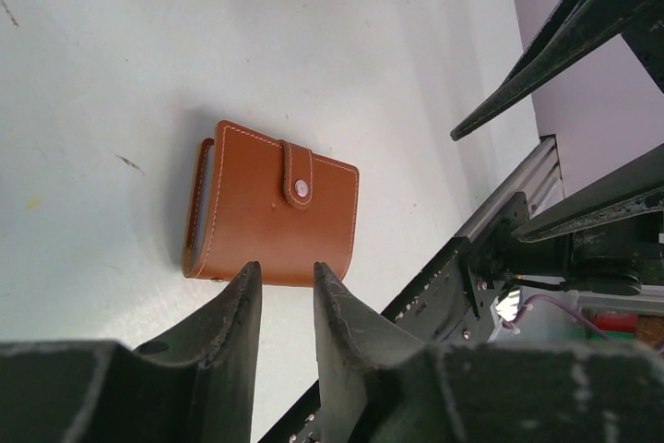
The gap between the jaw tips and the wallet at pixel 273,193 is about 0.07 m.
